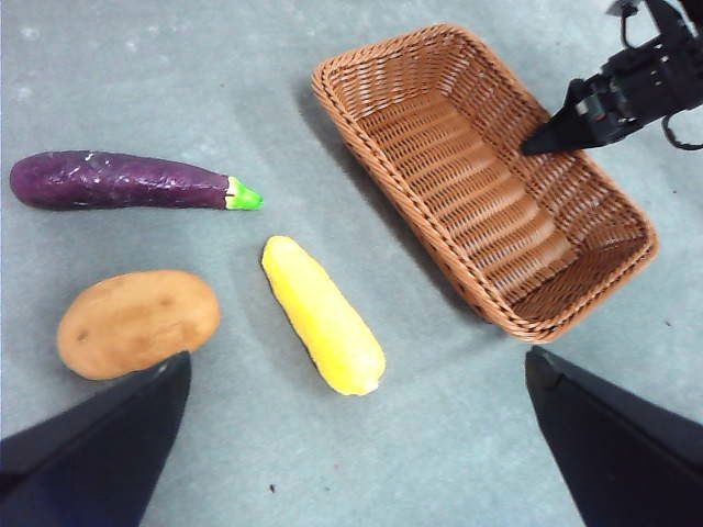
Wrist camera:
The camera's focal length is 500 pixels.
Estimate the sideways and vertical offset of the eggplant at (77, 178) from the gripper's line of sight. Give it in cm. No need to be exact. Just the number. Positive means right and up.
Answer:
[-20, +1]
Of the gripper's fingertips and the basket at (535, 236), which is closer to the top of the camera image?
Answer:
the basket at (535, 236)
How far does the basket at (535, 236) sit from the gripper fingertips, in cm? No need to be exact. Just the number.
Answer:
38
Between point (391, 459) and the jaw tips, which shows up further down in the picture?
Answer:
point (391, 459)
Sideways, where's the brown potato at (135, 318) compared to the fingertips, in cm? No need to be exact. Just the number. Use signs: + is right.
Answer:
-13
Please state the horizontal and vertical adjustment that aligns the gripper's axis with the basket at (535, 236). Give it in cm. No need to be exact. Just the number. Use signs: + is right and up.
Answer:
[+17, -7]
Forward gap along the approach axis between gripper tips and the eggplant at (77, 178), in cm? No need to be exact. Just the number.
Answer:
23
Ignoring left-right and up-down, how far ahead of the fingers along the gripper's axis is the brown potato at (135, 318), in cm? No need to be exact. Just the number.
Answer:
15
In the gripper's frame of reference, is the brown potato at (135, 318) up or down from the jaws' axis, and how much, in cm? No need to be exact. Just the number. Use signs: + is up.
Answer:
-6
